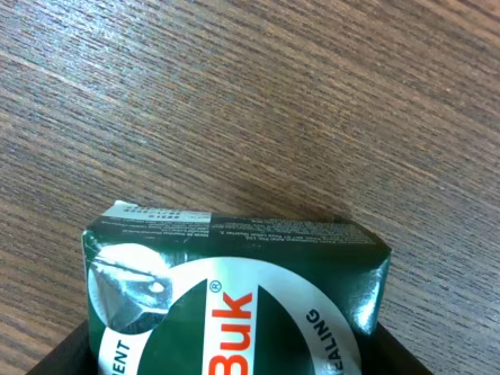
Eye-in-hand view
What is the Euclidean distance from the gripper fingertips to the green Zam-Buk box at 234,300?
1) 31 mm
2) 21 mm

1

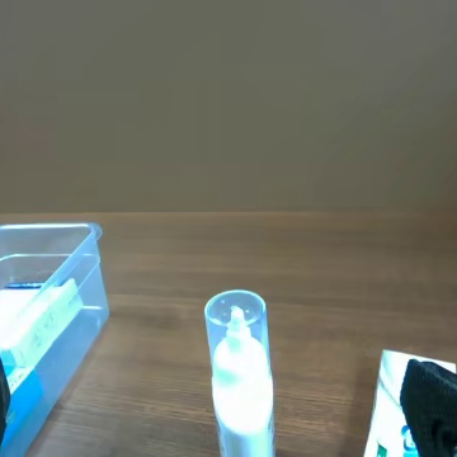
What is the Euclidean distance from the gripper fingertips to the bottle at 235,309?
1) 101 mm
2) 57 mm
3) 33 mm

1

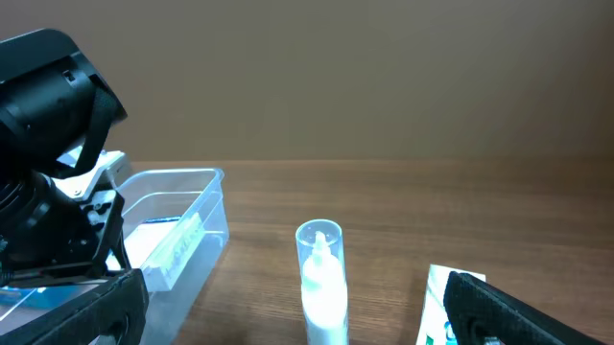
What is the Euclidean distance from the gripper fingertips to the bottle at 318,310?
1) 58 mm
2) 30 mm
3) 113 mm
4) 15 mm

3

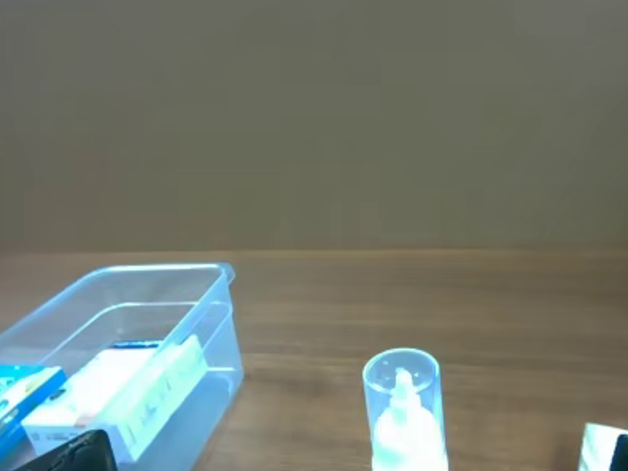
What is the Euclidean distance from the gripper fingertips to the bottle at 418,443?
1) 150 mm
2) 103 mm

2

